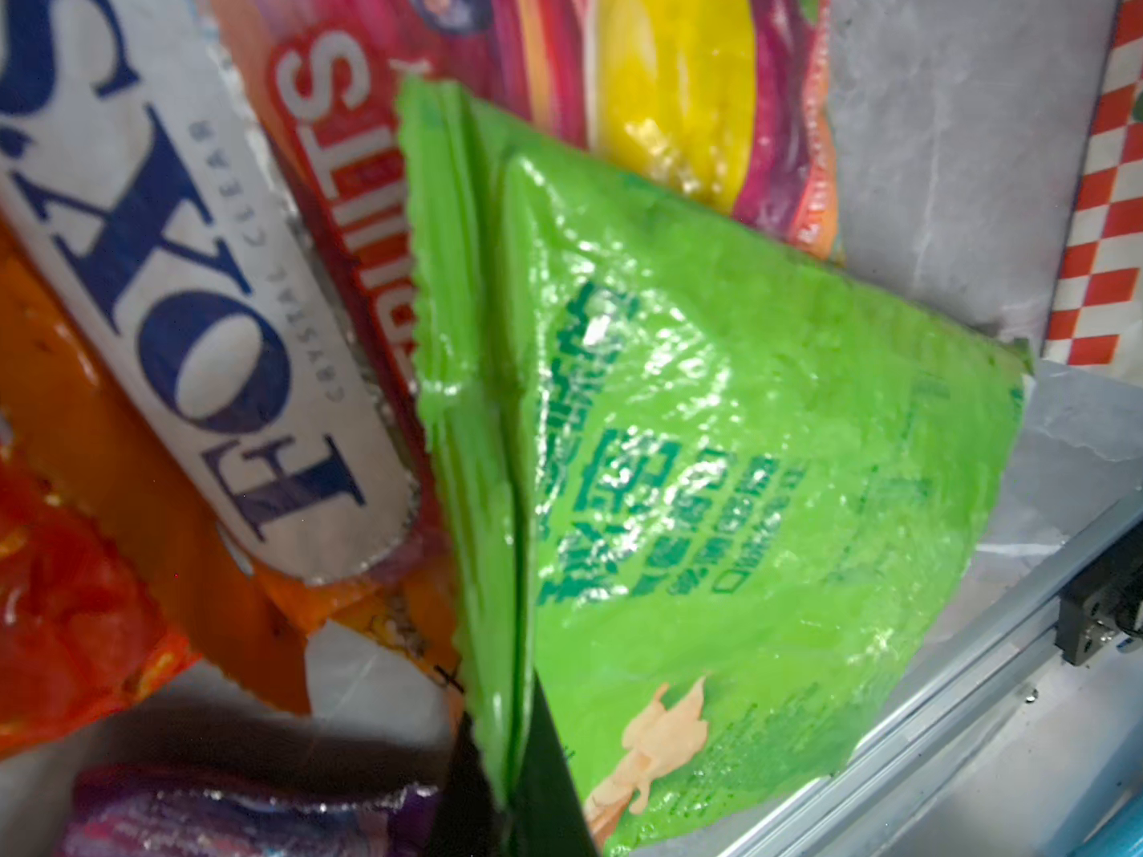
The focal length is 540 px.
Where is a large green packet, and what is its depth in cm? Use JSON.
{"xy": [721, 441], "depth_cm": 9.4}
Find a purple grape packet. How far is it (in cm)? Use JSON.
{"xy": [160, 822], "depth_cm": 11.5}
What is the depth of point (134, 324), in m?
0.07
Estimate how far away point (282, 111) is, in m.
0.07
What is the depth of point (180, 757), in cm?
13.4
